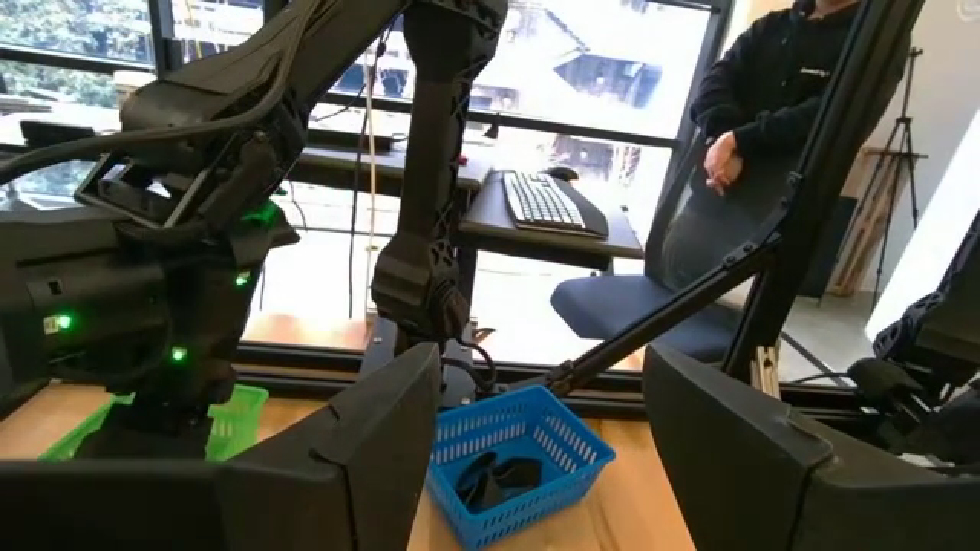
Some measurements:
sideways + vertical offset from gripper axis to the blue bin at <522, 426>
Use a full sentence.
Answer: To center the blue bin at <522, 426> on the tool axis, the gripper moves 0.018 meters right and 0.259 meters down.
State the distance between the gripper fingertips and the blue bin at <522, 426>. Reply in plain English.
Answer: Straight-line range from the fingertips to the blue bin at <522, 426>: 0.420 meters.
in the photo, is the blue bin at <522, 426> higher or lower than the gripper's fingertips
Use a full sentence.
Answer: The blue bin at <522, 426> is lower in the photo.
